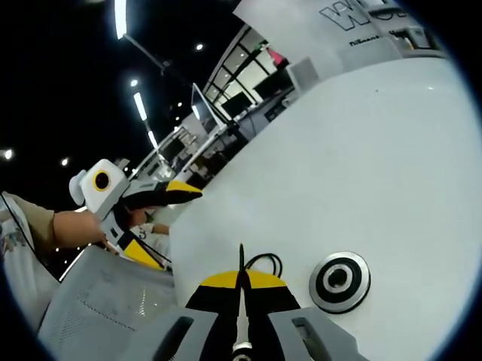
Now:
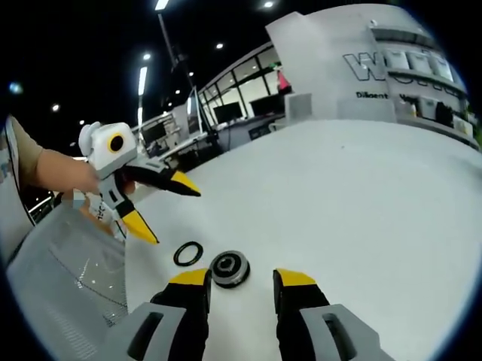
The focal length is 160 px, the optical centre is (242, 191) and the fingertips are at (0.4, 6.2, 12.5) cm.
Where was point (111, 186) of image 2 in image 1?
[112, 224]
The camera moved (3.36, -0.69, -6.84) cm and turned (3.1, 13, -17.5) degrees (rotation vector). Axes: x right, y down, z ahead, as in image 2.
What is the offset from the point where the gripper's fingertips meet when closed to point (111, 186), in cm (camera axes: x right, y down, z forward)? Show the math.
In image 1: (112, 224)
Lens distortion: too large to triangulate
Depth ≈ 16.5 cm
Right of the camera ≈ -18.0 cm
Down from the camera ≈ -0.7 cm
From the fingertips = (right, down, depth) − fingertips = (-18.0, -0.7, 16.5) − (0.4, 6.2, 12.5) = (-18.4, -6.9, 4.0) cm
Between the fingers? no
